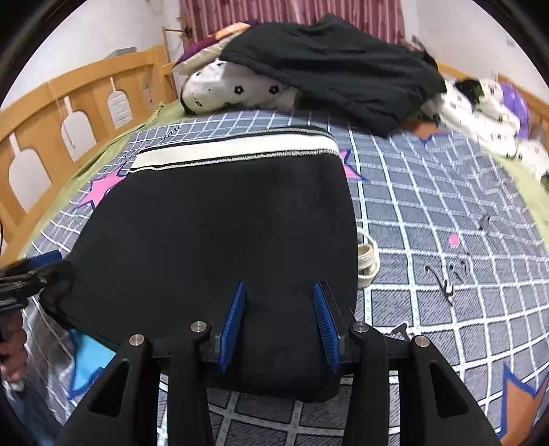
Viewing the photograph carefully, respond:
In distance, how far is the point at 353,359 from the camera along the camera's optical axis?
62mm

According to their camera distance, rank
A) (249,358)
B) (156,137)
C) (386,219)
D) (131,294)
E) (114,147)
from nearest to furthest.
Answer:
(249,358)
(131,294)
(386,219)
(156,137)
(114,147)

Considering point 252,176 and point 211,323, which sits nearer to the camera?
point 211,323

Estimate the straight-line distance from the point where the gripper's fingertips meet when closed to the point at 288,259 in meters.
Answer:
0.021

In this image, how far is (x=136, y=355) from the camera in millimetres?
53

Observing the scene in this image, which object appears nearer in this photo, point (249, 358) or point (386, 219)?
point (249, 358)

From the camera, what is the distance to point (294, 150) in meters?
0.194

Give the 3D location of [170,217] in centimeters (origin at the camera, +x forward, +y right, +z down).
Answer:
(17.6, -10.0, -1.5)

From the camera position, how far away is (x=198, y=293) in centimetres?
12.7

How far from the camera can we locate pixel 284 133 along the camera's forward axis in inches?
8.23

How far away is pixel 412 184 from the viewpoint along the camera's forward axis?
25.0cm

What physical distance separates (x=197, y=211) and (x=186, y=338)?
0.418 ft

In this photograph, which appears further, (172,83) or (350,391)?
(172,83)

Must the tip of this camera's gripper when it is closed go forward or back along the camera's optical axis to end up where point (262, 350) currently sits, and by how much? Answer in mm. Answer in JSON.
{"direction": "back", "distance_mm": 31}

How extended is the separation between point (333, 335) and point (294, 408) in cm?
7.7

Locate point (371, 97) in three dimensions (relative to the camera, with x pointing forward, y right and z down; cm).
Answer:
(32.2, 18.0, -26.6)

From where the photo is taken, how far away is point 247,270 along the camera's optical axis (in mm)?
132

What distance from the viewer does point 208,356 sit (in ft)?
0.203

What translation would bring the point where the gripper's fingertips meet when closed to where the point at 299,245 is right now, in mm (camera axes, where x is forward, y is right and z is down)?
(8, 12, -29)

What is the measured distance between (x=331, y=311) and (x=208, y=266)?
0.088m

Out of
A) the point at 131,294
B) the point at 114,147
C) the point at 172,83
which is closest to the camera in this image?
the point at 131,294

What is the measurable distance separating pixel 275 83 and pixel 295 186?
44.8cm

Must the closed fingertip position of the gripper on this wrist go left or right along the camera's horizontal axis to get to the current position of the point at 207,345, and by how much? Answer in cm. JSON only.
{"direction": "left", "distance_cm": 2.7}

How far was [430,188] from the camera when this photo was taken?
0.798 feet

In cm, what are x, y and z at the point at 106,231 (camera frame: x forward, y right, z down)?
(18.0, -19.3, -0.3)

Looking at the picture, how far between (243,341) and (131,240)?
14.6 cm

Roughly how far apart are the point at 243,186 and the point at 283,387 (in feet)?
0.511
